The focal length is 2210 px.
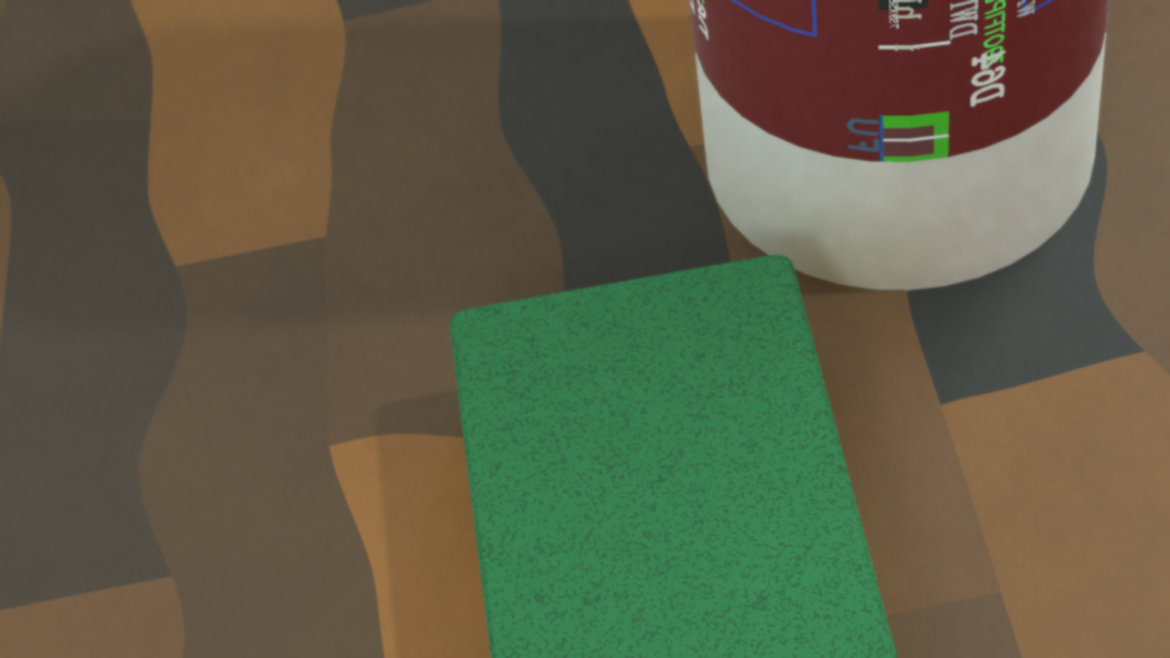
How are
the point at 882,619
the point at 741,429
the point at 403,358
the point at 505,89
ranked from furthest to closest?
the point at 505,89 > the point at 403,358 > the point at 741,429 > the point at 882,619

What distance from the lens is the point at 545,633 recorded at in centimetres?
39.6

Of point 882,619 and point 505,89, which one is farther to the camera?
point 505,89

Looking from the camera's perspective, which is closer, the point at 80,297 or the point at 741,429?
the point at 741,429

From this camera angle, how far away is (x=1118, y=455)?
1.453 feet

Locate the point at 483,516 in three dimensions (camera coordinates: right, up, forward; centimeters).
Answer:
(-1.9, -3.5, 41.4)

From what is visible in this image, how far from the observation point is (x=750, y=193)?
477 millimetres

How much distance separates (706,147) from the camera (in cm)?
49.6

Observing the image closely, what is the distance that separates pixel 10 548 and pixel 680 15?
0.20m

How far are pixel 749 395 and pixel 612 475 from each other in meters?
0.03

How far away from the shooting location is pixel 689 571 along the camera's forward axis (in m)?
0.40

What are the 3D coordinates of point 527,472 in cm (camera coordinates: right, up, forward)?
(-1.1, -2.7, 42.0)

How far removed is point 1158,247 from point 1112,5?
0.08 metres

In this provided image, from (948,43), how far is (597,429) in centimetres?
10.0

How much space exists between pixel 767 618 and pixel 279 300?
15.5 cm

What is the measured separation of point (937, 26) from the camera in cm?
41.8

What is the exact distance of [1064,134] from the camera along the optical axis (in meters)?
0.46

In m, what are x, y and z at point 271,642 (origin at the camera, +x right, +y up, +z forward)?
(-0.062, -0.062, 0.437)

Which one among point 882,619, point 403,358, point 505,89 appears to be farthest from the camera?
point 505,89

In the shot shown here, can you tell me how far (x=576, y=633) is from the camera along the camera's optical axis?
1.298ft

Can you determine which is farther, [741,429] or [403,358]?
[403,358]

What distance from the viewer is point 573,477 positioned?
418 mm

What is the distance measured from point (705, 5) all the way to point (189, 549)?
0.15 metres
